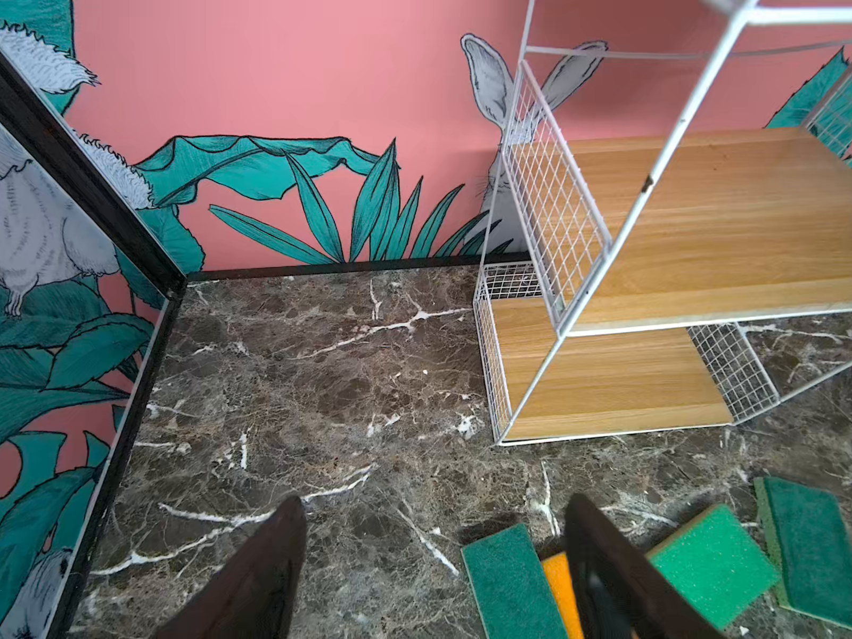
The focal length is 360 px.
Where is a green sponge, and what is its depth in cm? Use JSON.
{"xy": [820, 589], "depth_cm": 34.6}
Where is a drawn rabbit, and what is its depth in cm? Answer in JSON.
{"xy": [490, 74], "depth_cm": 40.9}
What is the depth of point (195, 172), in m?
0.459
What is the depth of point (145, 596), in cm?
35.2
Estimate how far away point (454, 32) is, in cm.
37.4
